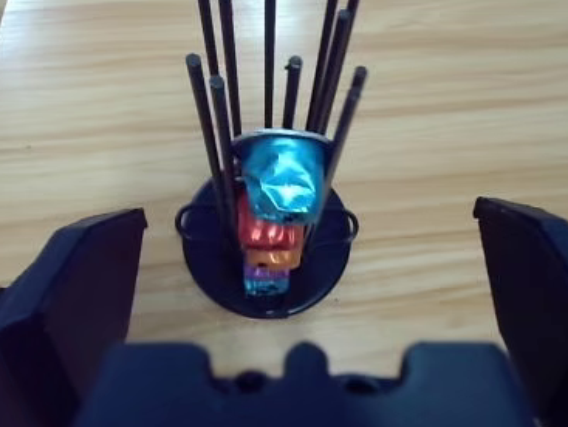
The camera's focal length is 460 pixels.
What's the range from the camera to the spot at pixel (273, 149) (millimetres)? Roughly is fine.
Roughly 141 mm.
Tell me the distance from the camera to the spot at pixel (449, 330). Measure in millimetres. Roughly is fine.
Roughly 296 mm.
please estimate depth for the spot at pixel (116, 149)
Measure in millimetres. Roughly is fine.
Roughly 325 mm.
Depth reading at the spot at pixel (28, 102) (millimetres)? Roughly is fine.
Roughly 332 mm.
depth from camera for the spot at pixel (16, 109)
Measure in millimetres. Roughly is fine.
Roughly 330 mm.
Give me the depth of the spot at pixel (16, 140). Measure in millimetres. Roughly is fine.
Roughly 322 mm.
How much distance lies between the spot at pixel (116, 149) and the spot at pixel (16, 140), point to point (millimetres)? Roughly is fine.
Roughly 66 mm.
